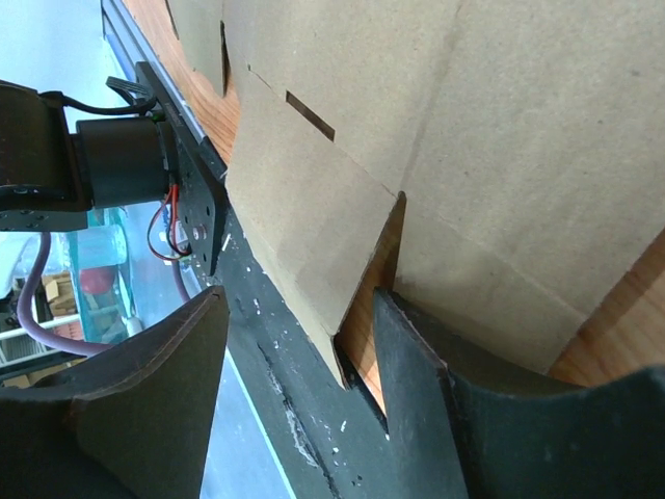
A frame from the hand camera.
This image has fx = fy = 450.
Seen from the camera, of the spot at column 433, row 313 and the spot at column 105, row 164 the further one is the spot at column 105, row 164.
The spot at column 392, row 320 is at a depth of 11.5 cm.
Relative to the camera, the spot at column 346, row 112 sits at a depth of 14.7 cm.
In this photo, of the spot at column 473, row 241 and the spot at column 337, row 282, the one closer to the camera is the spot at column 473, row 241.
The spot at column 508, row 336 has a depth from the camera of 11.4 cm.
